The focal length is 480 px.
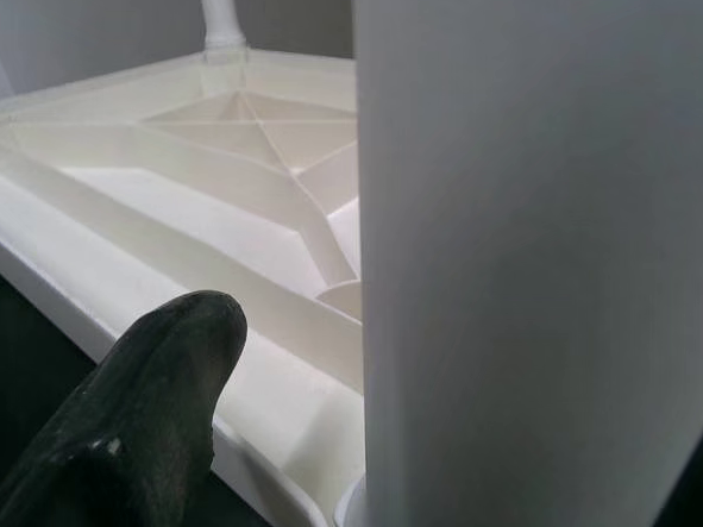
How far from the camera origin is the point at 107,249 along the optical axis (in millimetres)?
190

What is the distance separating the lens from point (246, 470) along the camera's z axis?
10.7 cm

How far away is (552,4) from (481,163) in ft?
0.063

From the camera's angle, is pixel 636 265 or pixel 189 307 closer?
pixel 636 265

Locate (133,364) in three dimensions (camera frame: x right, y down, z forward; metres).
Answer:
(-0.028, 0.013, 0.062)

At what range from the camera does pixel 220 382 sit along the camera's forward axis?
0.287ft

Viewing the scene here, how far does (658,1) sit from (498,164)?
0.022 meters

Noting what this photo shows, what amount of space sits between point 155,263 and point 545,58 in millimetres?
161

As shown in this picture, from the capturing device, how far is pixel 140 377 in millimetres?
61

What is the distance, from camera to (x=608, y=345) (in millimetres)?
59

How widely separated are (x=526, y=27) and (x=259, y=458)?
9.5 cm

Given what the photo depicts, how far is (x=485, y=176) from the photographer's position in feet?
0.203

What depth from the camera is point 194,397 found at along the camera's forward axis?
0.081 m

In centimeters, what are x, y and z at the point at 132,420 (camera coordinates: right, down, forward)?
(-2.8, 2.0, 6.1)

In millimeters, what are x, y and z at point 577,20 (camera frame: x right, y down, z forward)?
(24, -26, 51)

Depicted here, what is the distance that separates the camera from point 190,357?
0.236 feet

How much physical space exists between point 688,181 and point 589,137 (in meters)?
0.011

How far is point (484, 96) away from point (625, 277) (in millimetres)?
27

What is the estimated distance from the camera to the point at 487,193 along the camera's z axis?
0.204 feet
